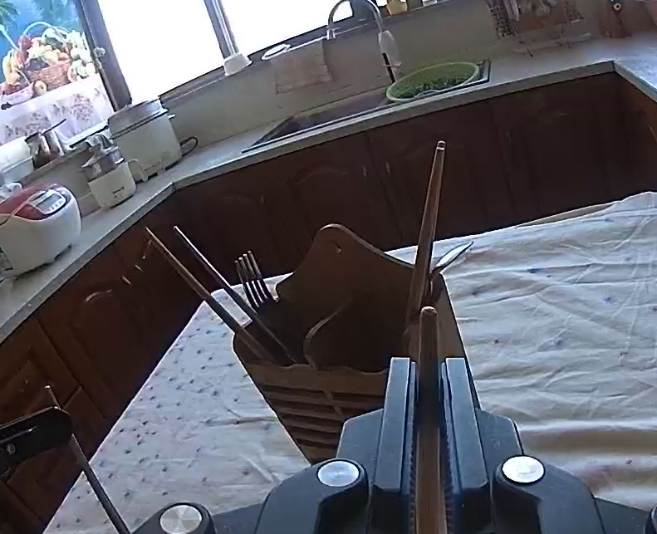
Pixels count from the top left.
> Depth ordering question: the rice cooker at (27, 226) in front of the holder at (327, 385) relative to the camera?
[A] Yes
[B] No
B
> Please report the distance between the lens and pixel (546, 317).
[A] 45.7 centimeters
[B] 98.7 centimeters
A
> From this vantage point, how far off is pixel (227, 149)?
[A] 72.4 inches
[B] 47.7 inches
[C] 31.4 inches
A
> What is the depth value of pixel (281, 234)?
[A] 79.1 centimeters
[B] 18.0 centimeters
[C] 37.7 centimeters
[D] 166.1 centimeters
D
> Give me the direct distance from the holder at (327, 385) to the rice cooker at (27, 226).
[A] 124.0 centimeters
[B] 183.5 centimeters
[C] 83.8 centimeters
A
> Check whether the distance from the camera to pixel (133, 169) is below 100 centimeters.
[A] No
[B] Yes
A
